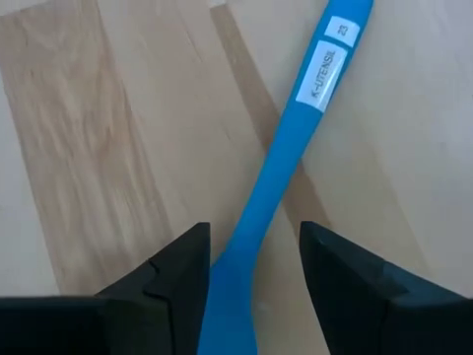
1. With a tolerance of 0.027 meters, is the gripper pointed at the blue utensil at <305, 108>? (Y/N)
N
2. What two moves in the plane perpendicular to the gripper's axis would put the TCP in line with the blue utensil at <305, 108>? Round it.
right: 0.02 meters / up: 0.04 meters
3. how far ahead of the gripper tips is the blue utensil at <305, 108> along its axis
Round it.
0.02 meters
